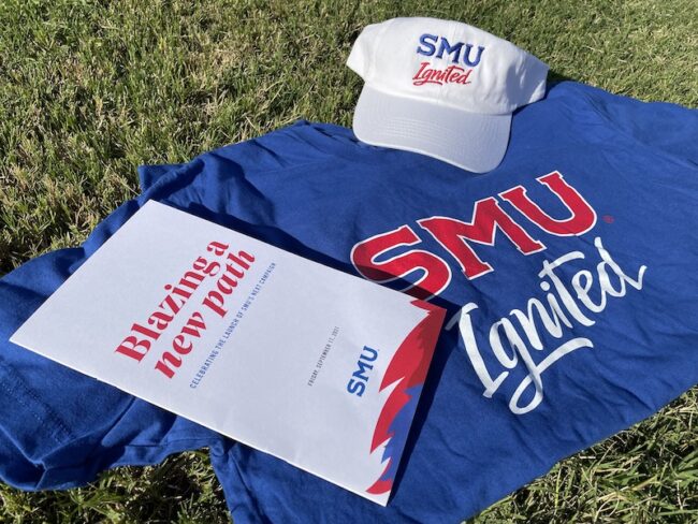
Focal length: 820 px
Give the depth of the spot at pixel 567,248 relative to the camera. 0.602 meters
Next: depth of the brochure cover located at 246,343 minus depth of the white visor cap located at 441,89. -0.146 meters
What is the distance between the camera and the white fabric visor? 0.638 meters
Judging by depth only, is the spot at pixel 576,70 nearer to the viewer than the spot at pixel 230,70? No
